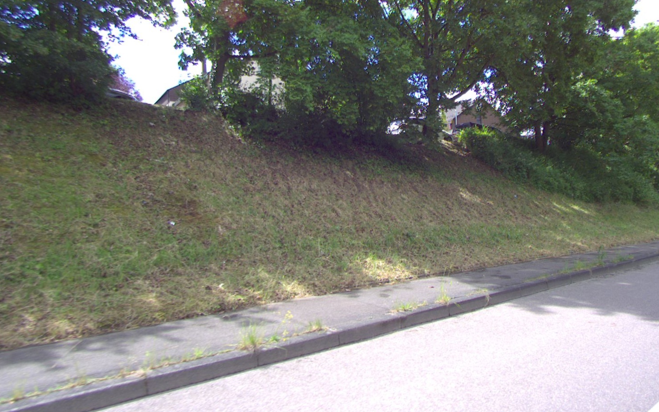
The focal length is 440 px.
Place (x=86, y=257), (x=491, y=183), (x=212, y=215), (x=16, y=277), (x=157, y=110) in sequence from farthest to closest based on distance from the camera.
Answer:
(x=491, y=183), (x=157, y=110), (x=212, y=215), (x=86, y=257), (x=16, y=277)

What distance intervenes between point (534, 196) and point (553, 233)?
15.5 ft

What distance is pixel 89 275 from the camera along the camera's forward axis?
18.5 feet

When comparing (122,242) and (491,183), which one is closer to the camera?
(122,242)

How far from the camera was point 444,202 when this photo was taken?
13.5 meters

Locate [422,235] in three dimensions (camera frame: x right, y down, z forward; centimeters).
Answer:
(217, 66, 1036)

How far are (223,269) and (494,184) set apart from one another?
1362 centimetres

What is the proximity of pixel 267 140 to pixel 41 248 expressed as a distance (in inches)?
306

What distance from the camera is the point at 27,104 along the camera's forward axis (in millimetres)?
9982

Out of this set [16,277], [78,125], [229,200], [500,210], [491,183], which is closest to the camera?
[16,277]

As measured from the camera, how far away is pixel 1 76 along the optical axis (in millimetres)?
9940

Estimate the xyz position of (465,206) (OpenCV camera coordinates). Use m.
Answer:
(4.27, 0.00, 13.98)

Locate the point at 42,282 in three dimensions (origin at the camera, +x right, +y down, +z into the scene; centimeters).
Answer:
(-336, 86, 521)

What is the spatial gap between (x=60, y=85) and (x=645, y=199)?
90.0 ft

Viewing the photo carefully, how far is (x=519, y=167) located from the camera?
20649mm

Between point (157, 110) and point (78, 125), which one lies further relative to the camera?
point (157, 110)

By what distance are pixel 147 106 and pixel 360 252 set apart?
7.60 m

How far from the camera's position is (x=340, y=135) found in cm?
1483

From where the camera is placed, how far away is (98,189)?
792cm

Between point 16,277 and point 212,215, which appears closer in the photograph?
point 16,277

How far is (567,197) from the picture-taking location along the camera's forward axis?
1992cm

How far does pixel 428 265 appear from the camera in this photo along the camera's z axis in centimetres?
873

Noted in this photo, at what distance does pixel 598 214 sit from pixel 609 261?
33.2 ft
